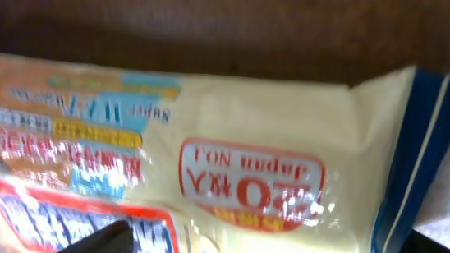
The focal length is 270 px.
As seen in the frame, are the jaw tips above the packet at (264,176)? No.
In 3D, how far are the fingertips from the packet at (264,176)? About 1.3 inches.
